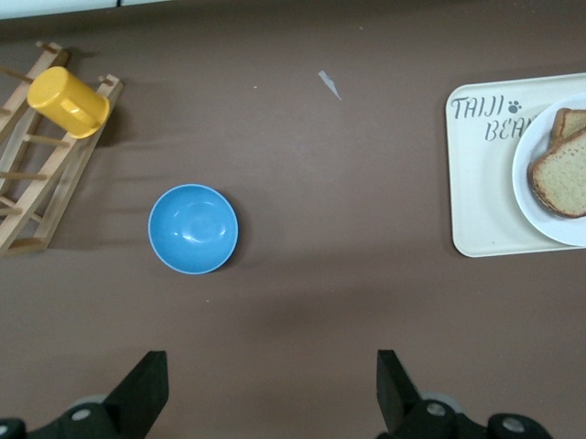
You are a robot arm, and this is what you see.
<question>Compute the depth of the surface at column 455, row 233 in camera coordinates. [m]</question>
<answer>0.557 m</answer>
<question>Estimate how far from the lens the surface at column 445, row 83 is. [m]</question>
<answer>0.542 m</answer>
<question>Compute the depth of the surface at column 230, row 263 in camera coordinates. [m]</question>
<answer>0.577 m</answer>
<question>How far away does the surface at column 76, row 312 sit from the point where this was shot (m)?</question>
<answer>0.594 m</answer>
